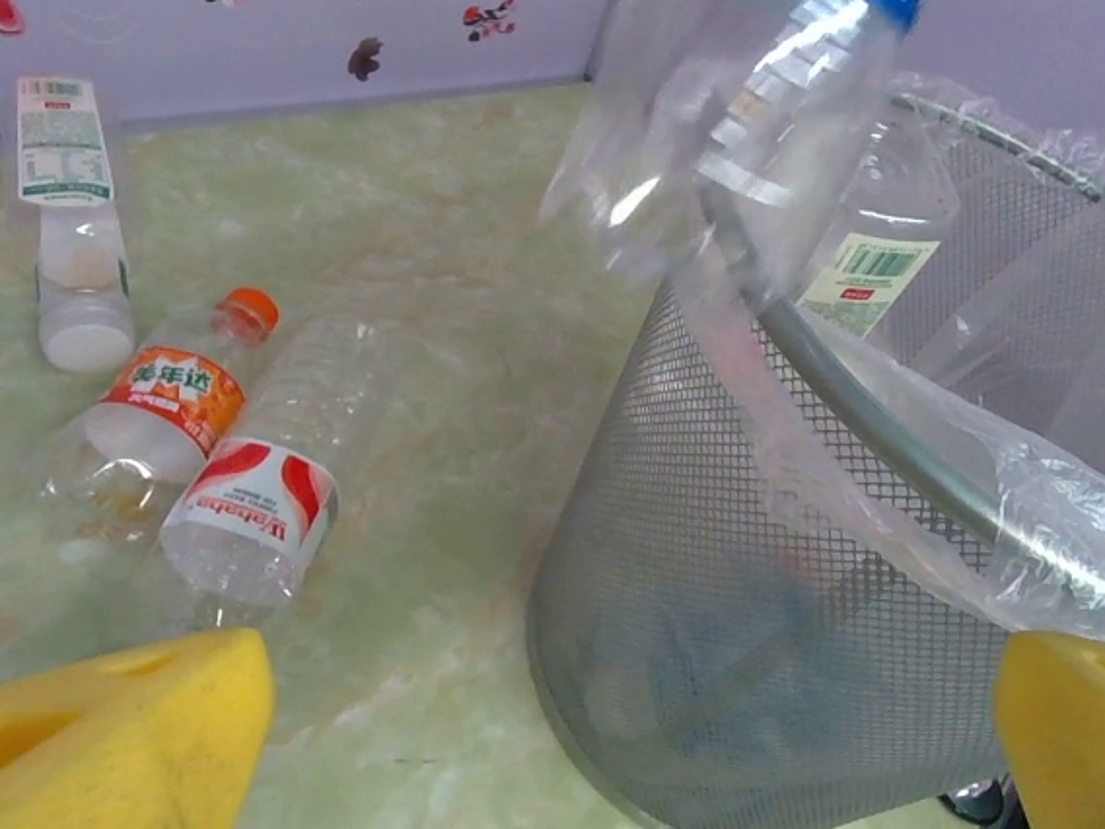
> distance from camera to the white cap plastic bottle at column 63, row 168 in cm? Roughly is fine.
42 centimetres
